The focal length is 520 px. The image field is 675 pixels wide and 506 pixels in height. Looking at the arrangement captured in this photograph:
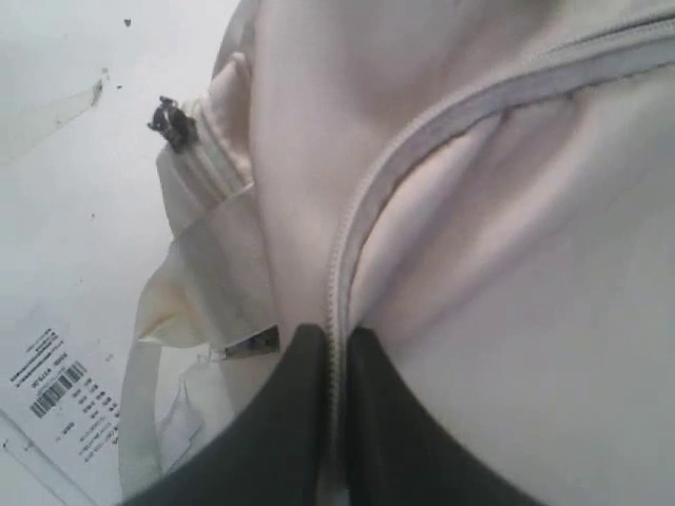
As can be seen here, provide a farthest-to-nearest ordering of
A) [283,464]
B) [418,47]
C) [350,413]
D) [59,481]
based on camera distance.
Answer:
[59,481] → [418,47] → [350,413] → [283,464]

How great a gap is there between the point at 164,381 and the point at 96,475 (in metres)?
0.056

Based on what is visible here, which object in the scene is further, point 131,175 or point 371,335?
point 131,175

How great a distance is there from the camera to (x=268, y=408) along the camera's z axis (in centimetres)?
8.2

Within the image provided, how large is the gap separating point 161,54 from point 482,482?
29.9 centimetres

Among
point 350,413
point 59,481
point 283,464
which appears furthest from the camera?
point 59,481

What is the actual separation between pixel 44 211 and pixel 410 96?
0.233m

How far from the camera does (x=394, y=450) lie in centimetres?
7.1

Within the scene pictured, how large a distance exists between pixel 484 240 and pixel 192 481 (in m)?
0.098

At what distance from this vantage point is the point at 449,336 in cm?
14.0

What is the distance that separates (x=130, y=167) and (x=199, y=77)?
6.5cm

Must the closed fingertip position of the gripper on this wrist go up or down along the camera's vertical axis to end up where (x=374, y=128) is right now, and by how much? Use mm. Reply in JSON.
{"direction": "up", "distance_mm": 58}

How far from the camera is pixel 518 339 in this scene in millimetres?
143

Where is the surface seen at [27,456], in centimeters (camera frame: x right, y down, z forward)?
(-15.2, 11.2, 25.9)

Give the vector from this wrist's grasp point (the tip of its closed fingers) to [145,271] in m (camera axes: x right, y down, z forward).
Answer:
(-0.101, -0.010, 0.158)

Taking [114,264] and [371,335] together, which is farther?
[114,264]

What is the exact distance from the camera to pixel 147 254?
27.9 cm

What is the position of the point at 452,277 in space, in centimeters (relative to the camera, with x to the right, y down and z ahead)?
(3.1, 1.2, 13.6)

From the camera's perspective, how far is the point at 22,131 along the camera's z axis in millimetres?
292

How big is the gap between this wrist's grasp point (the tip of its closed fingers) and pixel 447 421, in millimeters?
42

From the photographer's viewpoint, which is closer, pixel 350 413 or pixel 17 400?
pixel 350 413

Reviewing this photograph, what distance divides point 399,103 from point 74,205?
22.0cm

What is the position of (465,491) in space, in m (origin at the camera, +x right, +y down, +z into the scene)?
(0.015, 0.031, 0.062)

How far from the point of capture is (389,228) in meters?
0.119

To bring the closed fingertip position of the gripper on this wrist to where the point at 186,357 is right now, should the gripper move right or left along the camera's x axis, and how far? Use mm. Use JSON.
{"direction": "left", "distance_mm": 73}

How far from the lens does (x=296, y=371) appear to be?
3.67 inches

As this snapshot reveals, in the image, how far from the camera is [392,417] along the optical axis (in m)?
0.080
